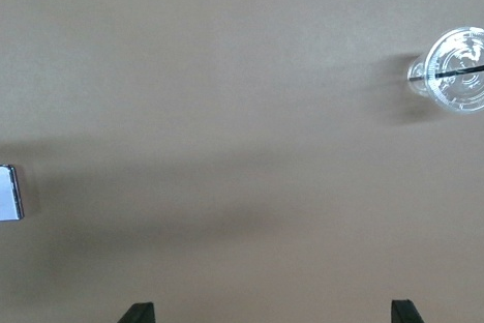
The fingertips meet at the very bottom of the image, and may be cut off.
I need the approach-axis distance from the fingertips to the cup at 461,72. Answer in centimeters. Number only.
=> 31.1
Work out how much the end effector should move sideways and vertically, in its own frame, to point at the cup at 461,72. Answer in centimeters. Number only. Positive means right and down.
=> 20.0, -12.7
